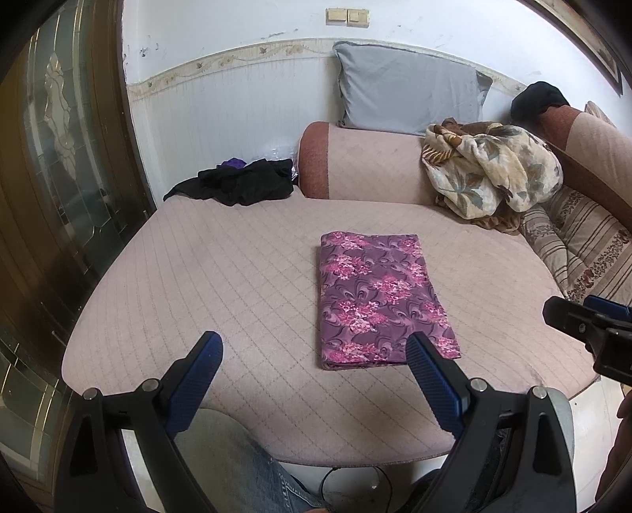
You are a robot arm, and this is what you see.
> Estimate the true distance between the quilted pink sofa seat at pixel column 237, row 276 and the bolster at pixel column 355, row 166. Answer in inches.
20.7 in
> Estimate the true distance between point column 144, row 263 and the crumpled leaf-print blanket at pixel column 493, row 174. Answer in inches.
40.7 in
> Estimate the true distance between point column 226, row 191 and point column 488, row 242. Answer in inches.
33.3 in
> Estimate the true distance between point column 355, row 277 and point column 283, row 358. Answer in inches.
7.4 in
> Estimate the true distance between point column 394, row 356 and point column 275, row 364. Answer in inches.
7.2 in
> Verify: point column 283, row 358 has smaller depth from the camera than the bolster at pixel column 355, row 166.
Yes
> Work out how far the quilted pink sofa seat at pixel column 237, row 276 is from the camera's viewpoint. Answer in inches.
19.8 in
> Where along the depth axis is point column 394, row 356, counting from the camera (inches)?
12.9 in
